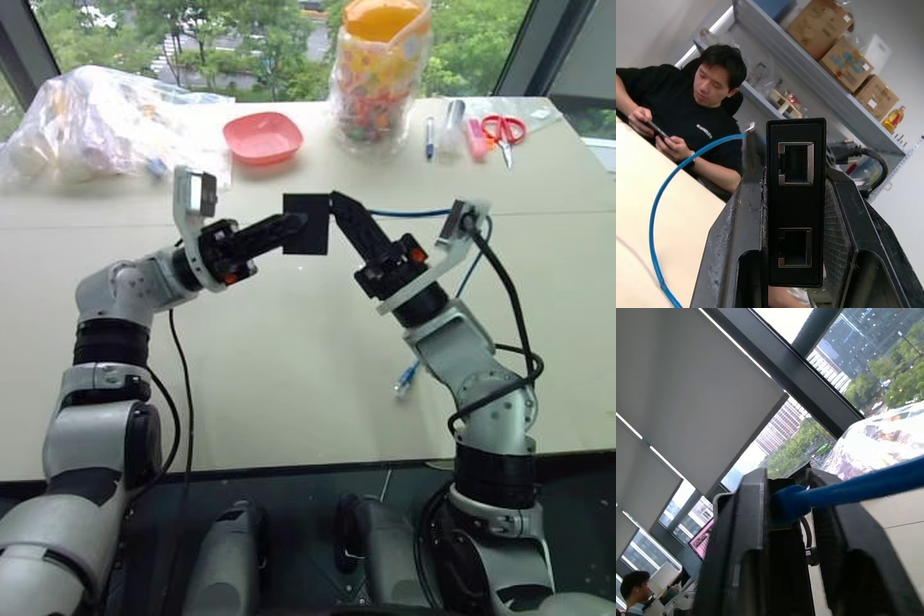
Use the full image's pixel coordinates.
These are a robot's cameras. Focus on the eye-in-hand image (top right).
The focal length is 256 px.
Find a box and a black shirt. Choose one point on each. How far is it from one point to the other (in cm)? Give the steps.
Box: pixel (795, 199), depth ≈ 8.7 cm
Black shirt: pixel (683, 115), depth ≈ 98.3 cm
Difference in the image plane ≈ 37.1 cm
Depth difference = 98.3 − 8.7 = 89.6 cm
Straight-line distance = √(difference in the image plane² + depth difference²) = √(37.1² + 89.6²) = 97.0 cm
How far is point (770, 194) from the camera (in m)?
0.09
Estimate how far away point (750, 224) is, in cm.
6.4
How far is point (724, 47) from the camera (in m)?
0.97
